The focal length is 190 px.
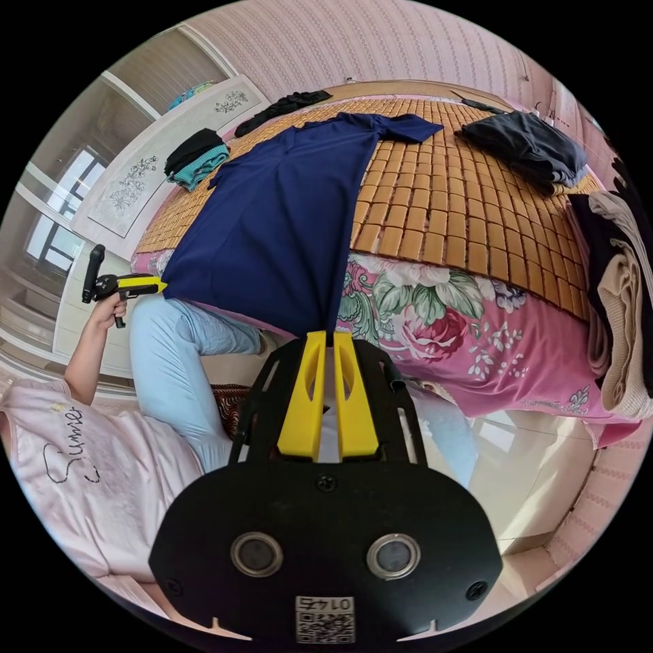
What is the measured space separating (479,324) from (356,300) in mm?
130

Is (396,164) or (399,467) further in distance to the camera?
(396,164)

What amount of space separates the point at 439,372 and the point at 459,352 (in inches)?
1.40

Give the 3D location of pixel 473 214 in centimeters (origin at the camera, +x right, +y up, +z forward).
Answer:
(18.1, 14.3, 16.8)

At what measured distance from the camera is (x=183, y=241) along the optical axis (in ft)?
1.186

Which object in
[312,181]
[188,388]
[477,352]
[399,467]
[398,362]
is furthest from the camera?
[188,388]

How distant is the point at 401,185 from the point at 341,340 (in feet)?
0.845

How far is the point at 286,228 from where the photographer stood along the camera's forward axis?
246 mm

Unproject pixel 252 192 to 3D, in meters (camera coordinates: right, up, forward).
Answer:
(-0.149, 0.276, 0.309)

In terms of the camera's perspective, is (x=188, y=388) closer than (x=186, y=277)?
No

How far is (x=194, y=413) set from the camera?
0.377m

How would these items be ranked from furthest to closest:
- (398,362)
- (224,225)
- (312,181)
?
(224,225)
(312,181)
(398,362)

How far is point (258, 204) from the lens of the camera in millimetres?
286

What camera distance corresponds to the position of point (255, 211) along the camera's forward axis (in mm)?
283

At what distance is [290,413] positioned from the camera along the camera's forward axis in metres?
0.068

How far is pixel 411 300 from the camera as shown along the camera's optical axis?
0.592 ft

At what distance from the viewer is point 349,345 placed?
10.3cm

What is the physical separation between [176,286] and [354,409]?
0.483m

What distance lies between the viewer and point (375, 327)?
20.1cm

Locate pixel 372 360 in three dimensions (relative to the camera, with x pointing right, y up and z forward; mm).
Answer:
(23, -15, 92)

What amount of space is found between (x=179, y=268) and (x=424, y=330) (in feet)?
1.570

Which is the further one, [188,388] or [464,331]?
[188,388]

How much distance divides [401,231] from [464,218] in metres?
0.086
